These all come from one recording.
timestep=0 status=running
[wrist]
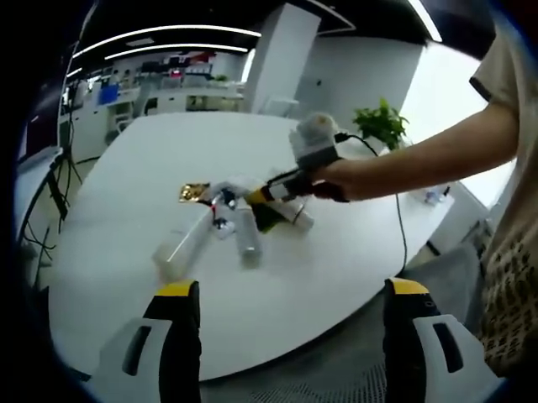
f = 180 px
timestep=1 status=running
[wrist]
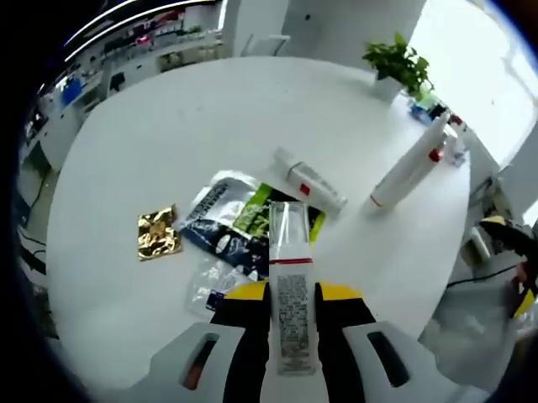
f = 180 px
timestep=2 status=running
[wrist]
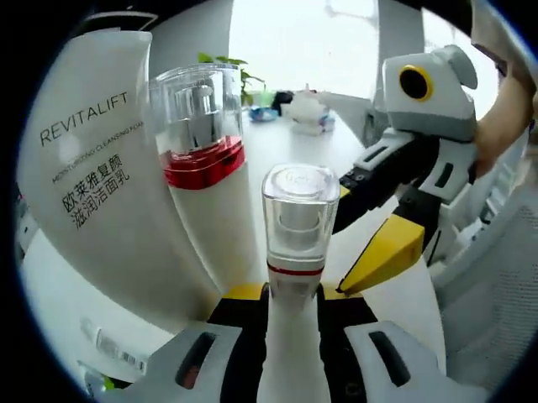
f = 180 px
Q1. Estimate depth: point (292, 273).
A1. 0.08 m.

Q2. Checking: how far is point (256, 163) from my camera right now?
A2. 0.37 m.

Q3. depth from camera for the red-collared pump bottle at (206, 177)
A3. 0.06 m.

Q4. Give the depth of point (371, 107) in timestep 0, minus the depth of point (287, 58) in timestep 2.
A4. 0.58 m.

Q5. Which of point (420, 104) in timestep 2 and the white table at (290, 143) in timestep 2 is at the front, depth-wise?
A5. Point (420, 104) in timestep 2.

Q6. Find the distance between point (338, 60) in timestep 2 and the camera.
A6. 1.46 m.

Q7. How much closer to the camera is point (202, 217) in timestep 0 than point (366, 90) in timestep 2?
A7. 1.37 m.

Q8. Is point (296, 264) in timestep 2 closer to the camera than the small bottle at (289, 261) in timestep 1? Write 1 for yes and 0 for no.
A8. 1

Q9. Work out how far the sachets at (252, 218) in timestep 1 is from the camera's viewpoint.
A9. 0.21 m.

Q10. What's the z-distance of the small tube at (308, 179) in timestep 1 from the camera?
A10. 0.23 m.

